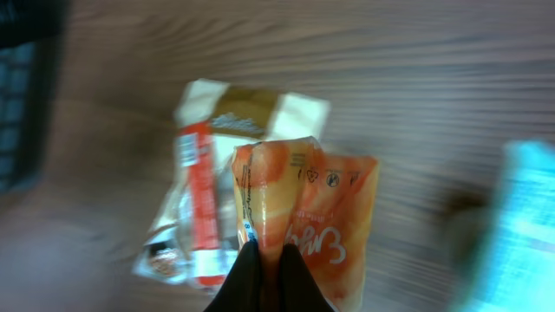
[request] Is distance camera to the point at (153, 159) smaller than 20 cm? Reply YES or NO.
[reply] NO
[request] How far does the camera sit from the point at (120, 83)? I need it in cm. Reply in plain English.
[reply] It's 35.9 cm away.
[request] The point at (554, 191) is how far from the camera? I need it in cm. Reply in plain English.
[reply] Roughly 13.7 cm.
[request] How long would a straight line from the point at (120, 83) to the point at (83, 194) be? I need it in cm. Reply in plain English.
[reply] Roughly 15.5 cm in a straight line.
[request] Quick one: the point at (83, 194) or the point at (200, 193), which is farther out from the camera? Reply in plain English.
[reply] The point at (83, 194) lies farther out.
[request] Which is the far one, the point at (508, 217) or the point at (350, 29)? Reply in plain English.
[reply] The point at (350, 29) is deeper.
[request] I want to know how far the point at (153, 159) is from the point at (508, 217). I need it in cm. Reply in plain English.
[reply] I'd say 33.0 cm.
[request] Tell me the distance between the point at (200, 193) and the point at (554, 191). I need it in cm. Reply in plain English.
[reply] The distance is about 25.0 cm.
